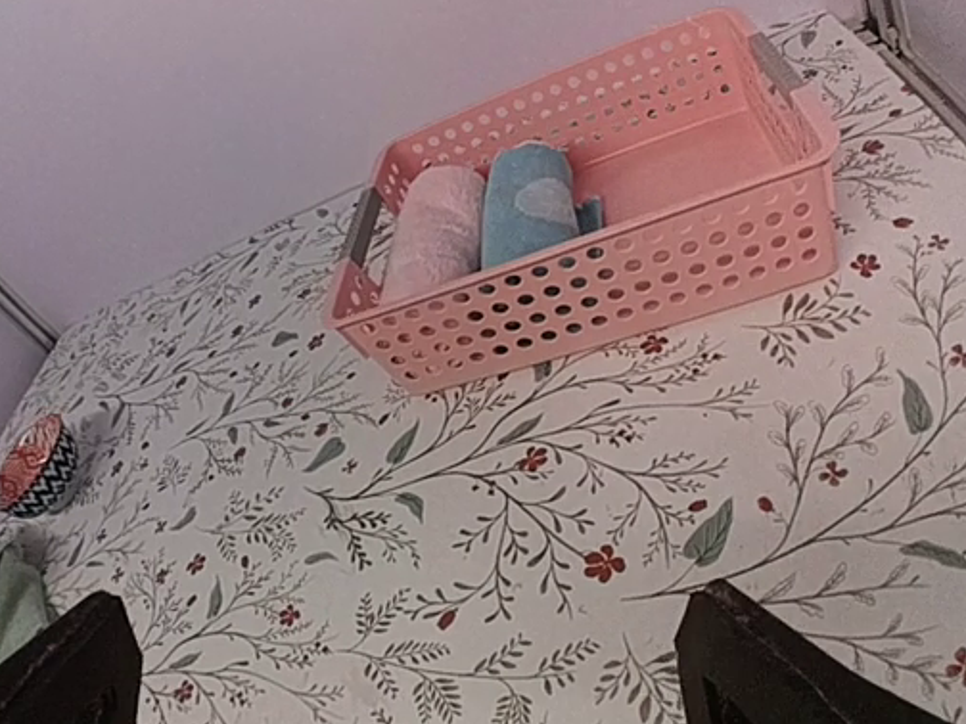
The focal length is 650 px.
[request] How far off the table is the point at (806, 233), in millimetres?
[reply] 36
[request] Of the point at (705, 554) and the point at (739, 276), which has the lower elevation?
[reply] point at (705, 554)
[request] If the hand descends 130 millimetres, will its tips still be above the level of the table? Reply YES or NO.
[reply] YES
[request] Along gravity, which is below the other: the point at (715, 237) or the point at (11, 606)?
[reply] point at (11, 606)
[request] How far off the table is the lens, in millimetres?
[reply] 267
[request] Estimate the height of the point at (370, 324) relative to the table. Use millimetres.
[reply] 71
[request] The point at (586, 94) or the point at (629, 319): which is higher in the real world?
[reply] point at (586, 94)
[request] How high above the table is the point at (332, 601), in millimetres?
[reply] 0
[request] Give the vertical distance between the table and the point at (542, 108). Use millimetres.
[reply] 56
